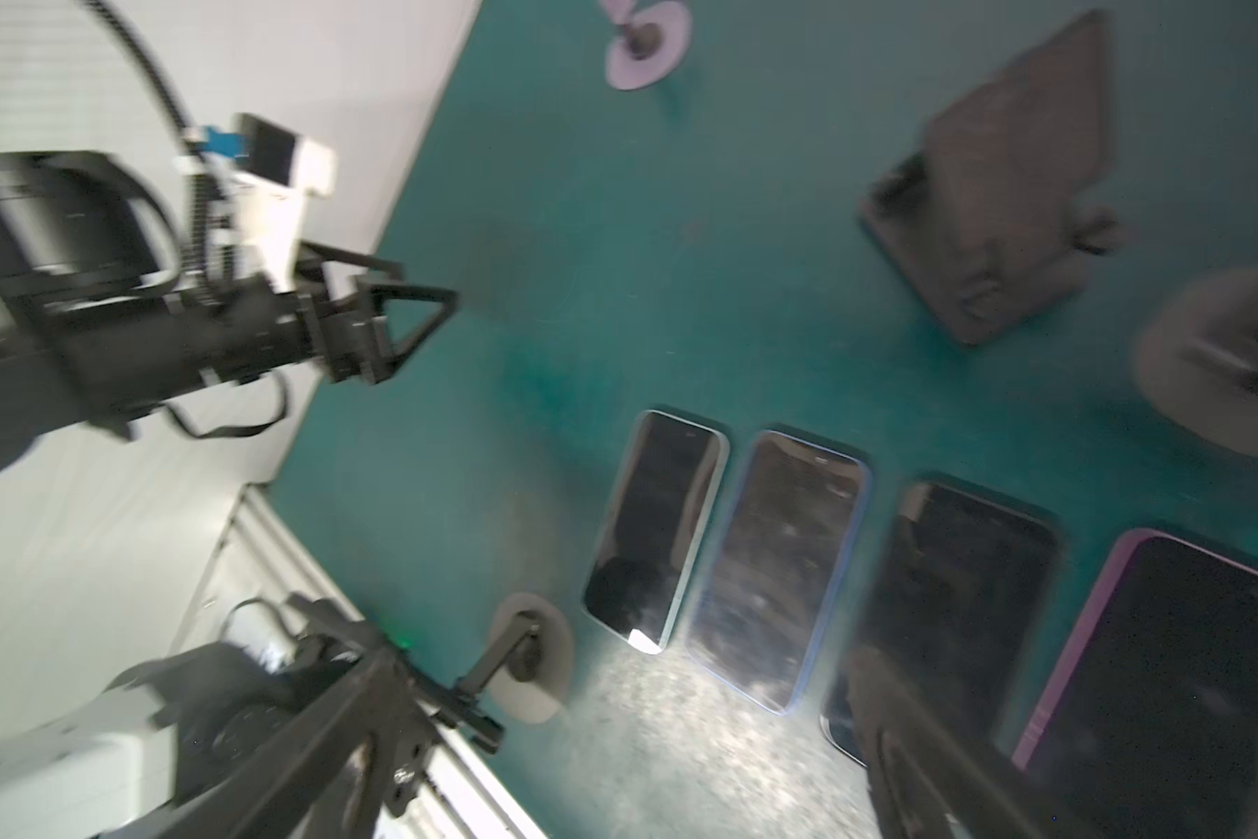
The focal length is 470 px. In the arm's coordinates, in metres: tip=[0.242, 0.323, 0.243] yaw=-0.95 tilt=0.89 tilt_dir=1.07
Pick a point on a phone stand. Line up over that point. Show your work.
Phone stand: pixel (978, 228)
Going straight down, the gripper lands at: (795, 604)
Offset right in the picture ≈ 0.108 m
Offset up in the picture ≈ 0.153 m
Picture right, in the arm's axes = (cos(yaw), sin(yaw)) = (cos(-0.95), sin(-0.95)) = (0.582, -0.813)
Picture up, in the arm's axes = (-sin(yaw), cos(yaw)) = (0.813, 0.582)
Move = offset right · picture right + offset up · picture up = 0.108 · (0.582, -0.813) + 0.153 · (0.813, 0.582) = (0.187, 0.001) m
Goal = tip + move = (0.242, 0.323) + (0.187, 0.001) = (0.429, 0.324) m
Length of the move = √(0.187² + 0.001²) = 0.187 m
Lined up before the move (within 0.02 m)? 0.187 ≥ 0.02, so no
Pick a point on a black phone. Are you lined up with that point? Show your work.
Black phone: pixel (974, 557)
Going straight down, the gripper lands at: (795, 604)
Offset right in the picture ≈ 0.093 m
Offset up in the picture ≈ 0.024 m
Picture right, in the arm's axes = (cos(yaw), sin(yaw)) = (cos(-0.95), sin(-0.95)) = (0.582, -0.813)
Picture up, in the arm's axes = (-sin(yaw), cos(yaw)) = (0.813, 0.582)
Move = offset right · picture right + offset up · picture up = 0.093 · (0.582, -0.813) + 0.024 · (0.813, 0.582) = (0.074, -0.062) m
Goal = tip + move = (0.242, 0.323) + (0.074, -0.062) = (0.316, 0.261) m
Length of the move = √(0.074² + (-0.062)²) = 0.097 m
Lined up (within 0.02 m)? 0.097 ≥ 0.02, so no
